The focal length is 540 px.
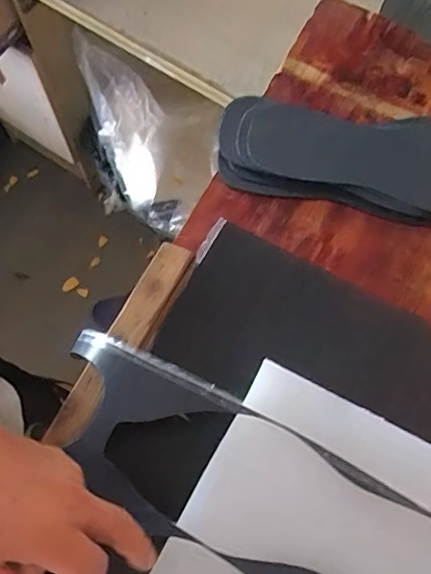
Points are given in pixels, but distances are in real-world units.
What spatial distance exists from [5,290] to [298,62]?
1106 millimetres

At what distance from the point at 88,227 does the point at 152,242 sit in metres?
0.186

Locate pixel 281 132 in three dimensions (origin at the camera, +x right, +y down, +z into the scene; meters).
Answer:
(0.067, -0.155, 0.565)

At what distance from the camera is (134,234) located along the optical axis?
5.002 ft

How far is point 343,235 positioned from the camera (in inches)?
21.67

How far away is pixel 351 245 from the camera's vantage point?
547 millimetres

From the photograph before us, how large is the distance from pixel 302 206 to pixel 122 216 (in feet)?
3.398

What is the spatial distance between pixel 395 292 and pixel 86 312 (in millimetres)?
1086

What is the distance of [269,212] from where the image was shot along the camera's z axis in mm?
562

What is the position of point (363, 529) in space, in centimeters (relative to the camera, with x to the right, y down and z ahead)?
(11.8, 19.6, 41.1)

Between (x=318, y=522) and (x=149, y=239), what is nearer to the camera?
(x=318, y=522)

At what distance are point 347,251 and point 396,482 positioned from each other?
0.758 ft

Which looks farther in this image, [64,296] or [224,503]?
[64,296]

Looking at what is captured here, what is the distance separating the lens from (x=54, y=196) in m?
1.545

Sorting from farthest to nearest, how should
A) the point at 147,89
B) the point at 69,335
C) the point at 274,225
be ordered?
the point at 69,335 > the point at 147,89 > the point at 274,225

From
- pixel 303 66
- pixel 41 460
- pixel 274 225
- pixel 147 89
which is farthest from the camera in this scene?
pixel 147 89

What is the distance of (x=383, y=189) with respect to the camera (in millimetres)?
553

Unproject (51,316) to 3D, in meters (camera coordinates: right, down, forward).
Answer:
(-0.443, 0.086, 1.466)

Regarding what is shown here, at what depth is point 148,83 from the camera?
1137 mm

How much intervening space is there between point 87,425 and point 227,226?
0.239 metres

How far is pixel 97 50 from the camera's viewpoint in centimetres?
111.9

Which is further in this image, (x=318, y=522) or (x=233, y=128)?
(x=233, y=128)

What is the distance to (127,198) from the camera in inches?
49.03
